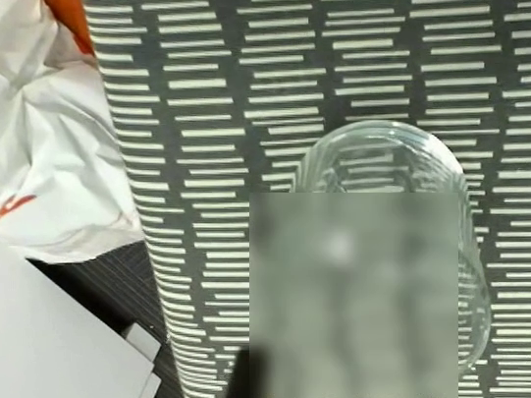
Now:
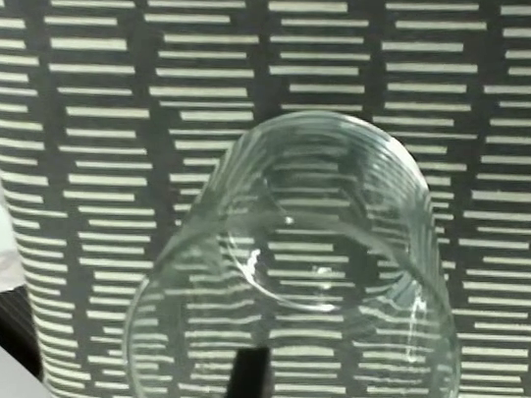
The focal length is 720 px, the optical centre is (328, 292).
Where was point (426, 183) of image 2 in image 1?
[462, 169]
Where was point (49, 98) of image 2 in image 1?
[168, 124]
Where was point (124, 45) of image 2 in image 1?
[224, 83]
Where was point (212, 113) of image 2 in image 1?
[292, 127]
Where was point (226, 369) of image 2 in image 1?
[311, 322]
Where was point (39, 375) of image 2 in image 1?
[122, 334]
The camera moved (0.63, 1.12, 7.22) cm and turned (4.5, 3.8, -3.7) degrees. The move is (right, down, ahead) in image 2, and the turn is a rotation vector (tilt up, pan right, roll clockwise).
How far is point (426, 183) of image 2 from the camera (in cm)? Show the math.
Same point in image 1: (462, 169)
Lens distortion: small
Without the rotation = (462, 169) rotated by (-4.5, -3.8, 3.7) degrees = (418, 235)
Parallax in y = 235 - 183 = 52 px
Pixels from centre = 235 - 292 = -57 px
Depth = (focal length * move down - pixels from centre * move ahead) / parallax = (720 * 1.12 - (-57) * 7.22) / 52 = (806.4 - (-411.54)) / 52 = 1217.94 / 52 = 23.4 cm
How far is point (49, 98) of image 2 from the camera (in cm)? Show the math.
Same point in image 1: (168, 124)
Lens distortion: small
Without the rotation = (168, 124) rotated by (-4.5, -3.8, 3.7) degrees = (129, 169)
Parallax in x = 129 - 49 = 80 px
Pixels from centre = 129 - 328 = -199 px
Depth = (focal length * move right - pixels from centre * move ahead) / parallax = (720 * 0.63 - (-199) * 7.22) / 80 = (453.6 - (-1436.78)) / 80 = 1890.38 / 80 = 23.6 cm
